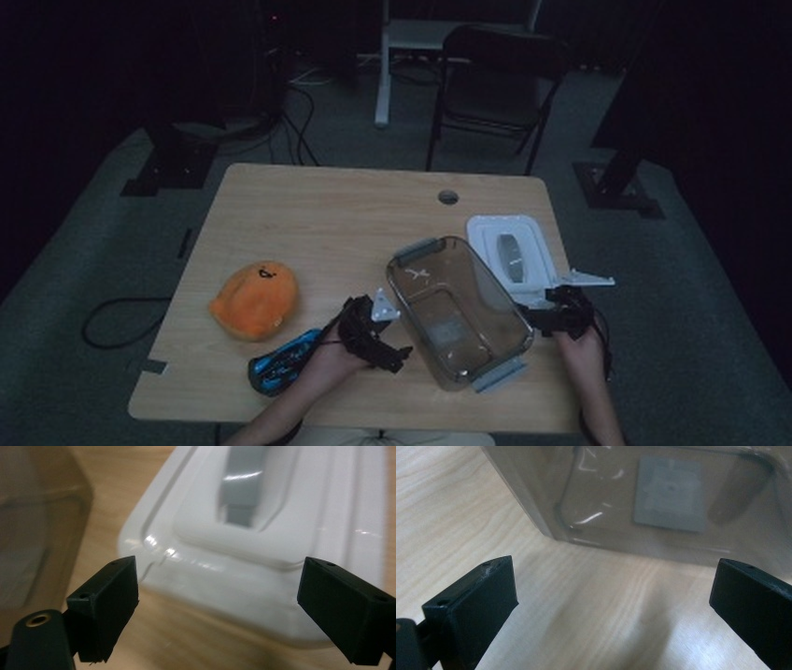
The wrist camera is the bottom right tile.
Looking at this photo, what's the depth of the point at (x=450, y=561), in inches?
About 5.5 in.
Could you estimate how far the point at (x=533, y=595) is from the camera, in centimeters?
About 12.9 cm.
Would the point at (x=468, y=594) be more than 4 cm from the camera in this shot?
Yes
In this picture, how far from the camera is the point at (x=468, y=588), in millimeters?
Looks like 64 mm.
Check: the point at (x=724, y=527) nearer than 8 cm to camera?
No
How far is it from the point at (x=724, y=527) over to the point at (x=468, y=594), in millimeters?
~160 mm
